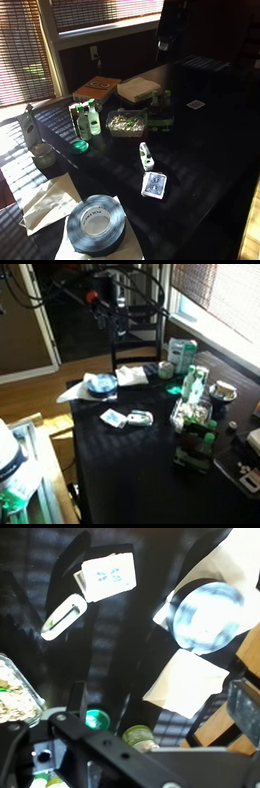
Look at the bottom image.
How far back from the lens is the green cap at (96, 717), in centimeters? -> 65.9
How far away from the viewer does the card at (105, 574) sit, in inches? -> 19.9
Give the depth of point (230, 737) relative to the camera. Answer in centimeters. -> 116.3
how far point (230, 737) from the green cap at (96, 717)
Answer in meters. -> 0.739
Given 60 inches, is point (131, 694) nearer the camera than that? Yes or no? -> yes
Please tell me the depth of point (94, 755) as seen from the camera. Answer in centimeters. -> 8.6
